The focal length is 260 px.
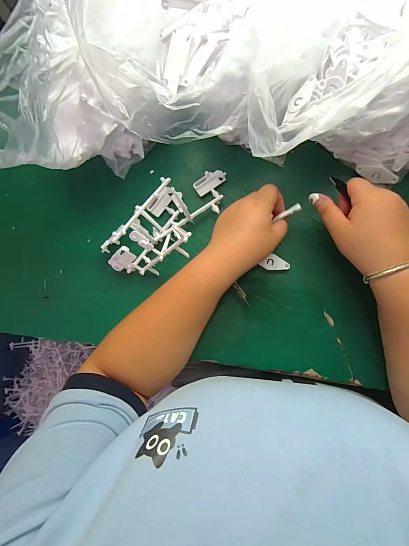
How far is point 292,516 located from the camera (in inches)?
6.45

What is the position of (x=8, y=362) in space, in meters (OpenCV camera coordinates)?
(-0.774, 0.355, 1.037)

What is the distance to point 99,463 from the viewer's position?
204 mm

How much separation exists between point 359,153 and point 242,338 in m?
0.305

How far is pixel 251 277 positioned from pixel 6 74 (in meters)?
0.398

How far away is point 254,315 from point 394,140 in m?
0.297

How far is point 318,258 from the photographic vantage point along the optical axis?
37.0 cm

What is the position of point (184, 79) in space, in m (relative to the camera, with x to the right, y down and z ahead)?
(-0.022, -0.204, 0.277)

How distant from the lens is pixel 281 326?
0.370 m

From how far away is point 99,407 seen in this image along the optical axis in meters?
0.272

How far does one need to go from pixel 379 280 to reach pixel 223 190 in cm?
23.8

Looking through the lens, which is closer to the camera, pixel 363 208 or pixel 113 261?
pixel 363 208

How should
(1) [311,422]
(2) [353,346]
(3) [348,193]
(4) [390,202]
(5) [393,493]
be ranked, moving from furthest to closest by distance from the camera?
(2) [353,346] → (3) [348,193] → (4) [390,202] → (1) [311,422] → (5) [393,493]

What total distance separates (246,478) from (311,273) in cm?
26.5

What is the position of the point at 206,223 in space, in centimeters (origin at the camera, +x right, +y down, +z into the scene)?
(0.3, -7.5, 40.1)

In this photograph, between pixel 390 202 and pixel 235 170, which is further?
pixel 235 170

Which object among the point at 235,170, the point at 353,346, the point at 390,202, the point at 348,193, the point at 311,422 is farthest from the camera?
the point at 235,170

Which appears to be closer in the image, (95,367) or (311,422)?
(311,422)

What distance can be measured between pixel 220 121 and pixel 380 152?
0.234m

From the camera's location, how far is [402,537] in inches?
5.89

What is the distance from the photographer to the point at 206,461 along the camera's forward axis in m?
0.192

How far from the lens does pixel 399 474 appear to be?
17.1cm

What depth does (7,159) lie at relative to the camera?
0.924 ft
